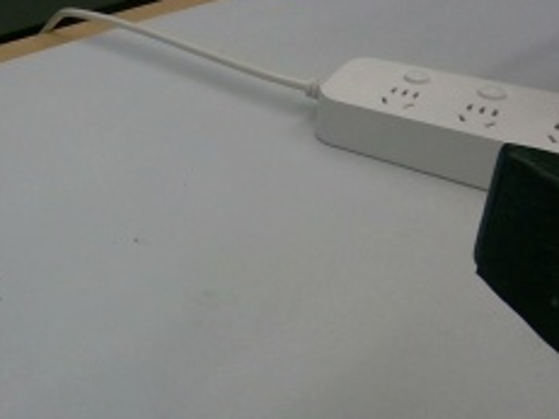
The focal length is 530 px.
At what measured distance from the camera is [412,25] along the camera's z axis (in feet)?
1.64

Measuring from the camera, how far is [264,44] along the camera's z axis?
0.46 meters

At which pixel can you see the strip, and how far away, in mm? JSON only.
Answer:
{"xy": [523, 119], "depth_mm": 300}

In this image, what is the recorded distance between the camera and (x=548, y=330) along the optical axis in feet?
0.29

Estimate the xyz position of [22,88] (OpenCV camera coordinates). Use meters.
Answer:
(-0.208, -0.098, 0.395)

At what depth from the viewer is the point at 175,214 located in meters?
0.28

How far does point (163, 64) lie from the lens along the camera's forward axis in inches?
16.97

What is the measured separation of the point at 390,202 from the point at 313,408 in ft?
0.43

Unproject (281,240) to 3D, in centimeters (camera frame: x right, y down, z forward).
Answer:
(0.0, 1.5, 26.5)

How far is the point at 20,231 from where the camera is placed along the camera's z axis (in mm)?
263

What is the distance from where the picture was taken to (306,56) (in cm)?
44.2

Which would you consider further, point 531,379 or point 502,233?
point 531,379

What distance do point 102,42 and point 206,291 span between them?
33.3 centimetres

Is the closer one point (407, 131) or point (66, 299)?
point (66, 299)

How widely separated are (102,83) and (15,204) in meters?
0.16

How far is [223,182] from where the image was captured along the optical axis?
11.92 inches

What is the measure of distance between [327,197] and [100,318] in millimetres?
137

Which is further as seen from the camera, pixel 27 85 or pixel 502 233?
pixel 27 85
